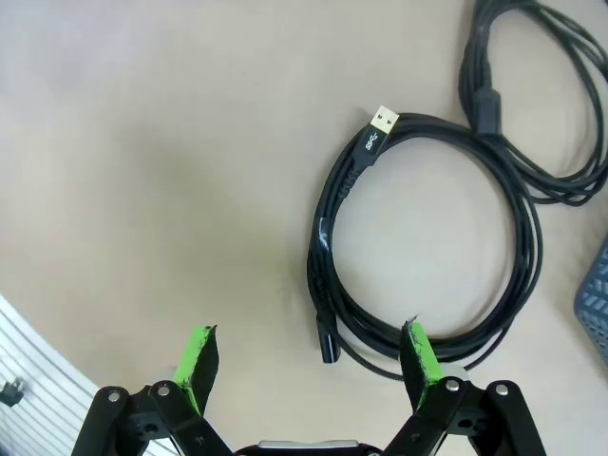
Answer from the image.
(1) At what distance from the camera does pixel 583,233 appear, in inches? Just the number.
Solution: 8.9
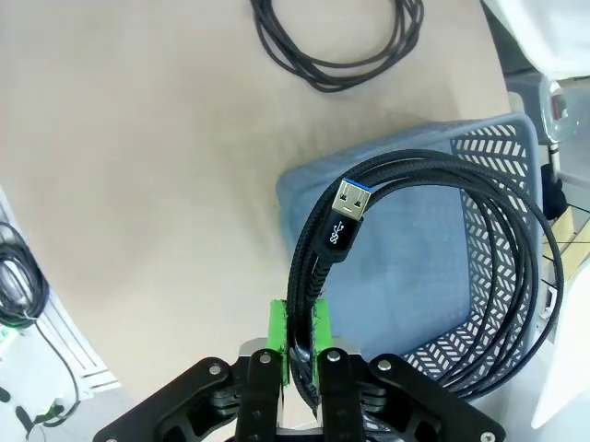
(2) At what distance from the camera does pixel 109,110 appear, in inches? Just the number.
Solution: 10.8
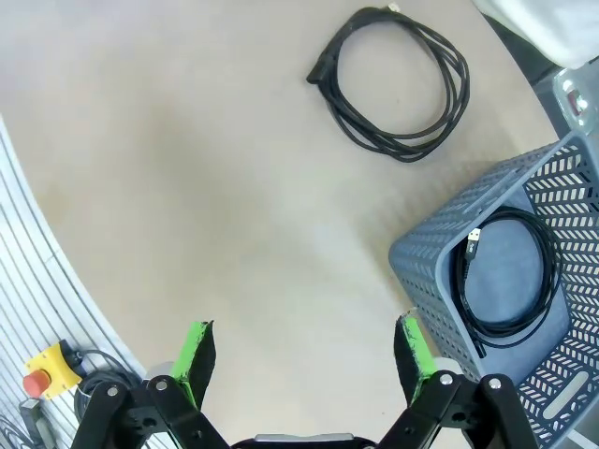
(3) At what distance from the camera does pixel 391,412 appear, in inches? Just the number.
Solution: 14.0
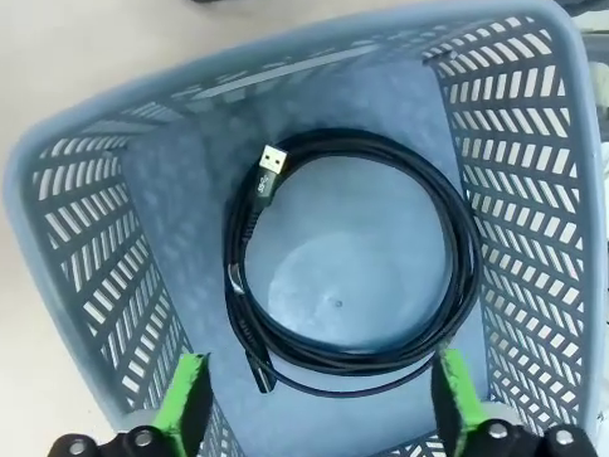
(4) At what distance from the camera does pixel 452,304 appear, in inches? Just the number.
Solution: 11.8
